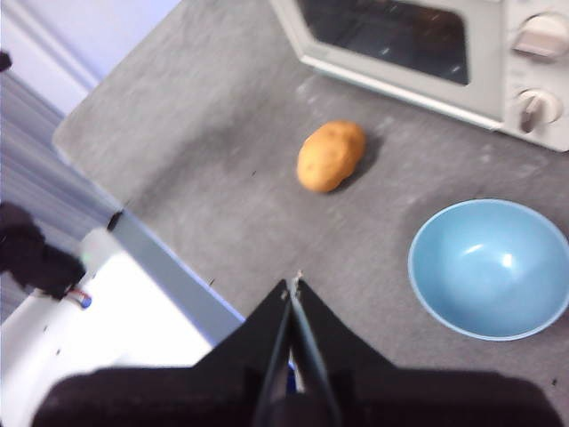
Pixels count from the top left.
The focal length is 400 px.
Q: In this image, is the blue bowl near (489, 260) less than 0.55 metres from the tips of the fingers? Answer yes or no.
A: yes
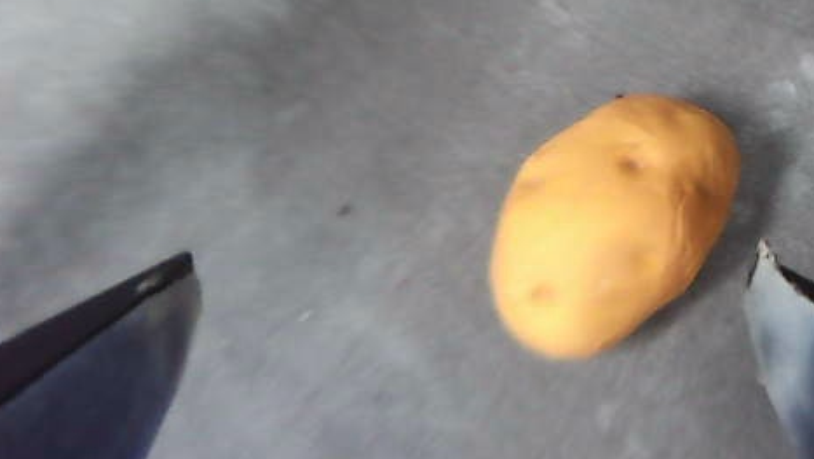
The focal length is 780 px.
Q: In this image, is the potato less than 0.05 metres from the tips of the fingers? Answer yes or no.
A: no
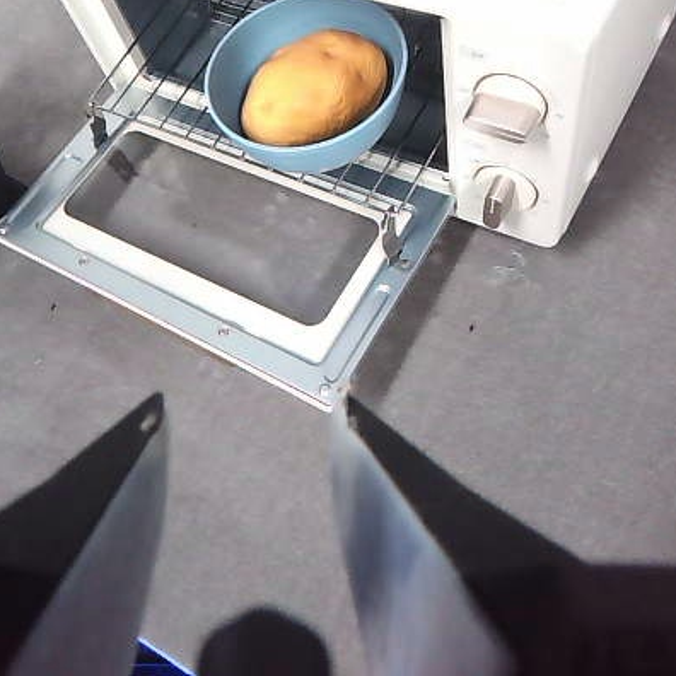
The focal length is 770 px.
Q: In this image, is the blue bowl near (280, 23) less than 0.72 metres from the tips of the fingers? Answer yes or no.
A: yes
